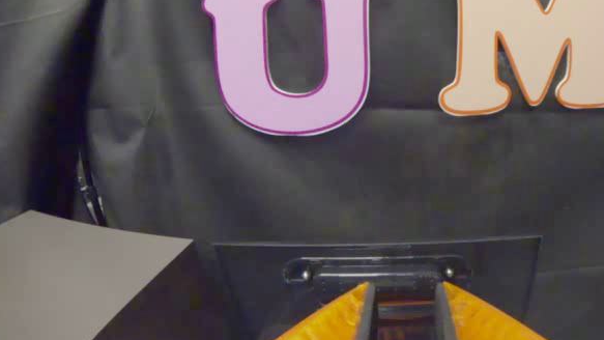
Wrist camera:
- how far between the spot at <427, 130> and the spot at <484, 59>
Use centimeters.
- About 14.9 cm.
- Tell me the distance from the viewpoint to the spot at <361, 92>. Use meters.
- About 0.484 m.
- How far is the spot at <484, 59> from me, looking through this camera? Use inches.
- About 15.8 in.
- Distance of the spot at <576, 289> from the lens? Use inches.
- About 20.2 in.
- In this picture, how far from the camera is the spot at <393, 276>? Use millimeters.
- About 308 mm.
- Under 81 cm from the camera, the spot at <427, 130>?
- Yes.
